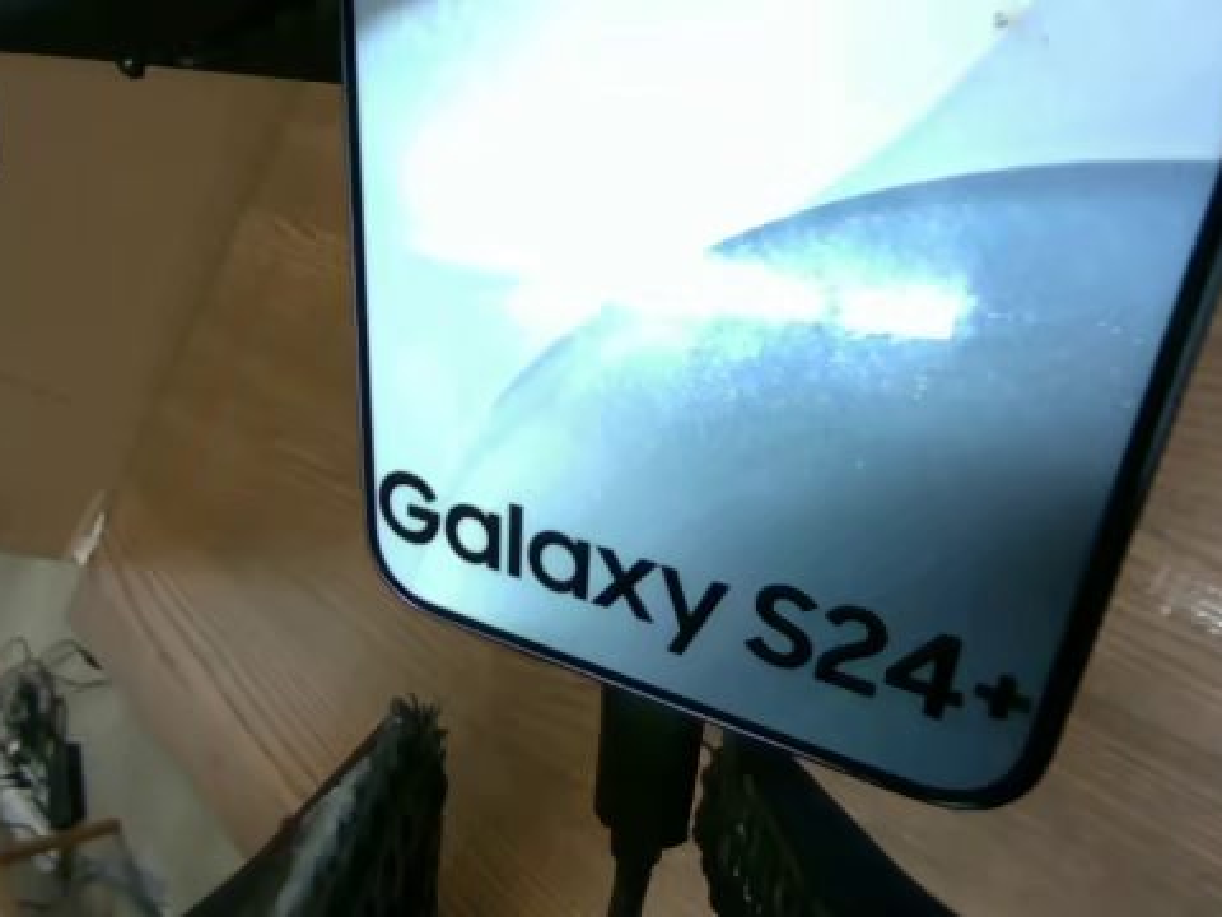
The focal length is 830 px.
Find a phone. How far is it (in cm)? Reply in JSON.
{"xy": [795, 245], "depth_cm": 6.6}
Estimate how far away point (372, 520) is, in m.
0.098
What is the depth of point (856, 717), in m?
0.075
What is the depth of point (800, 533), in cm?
7.3
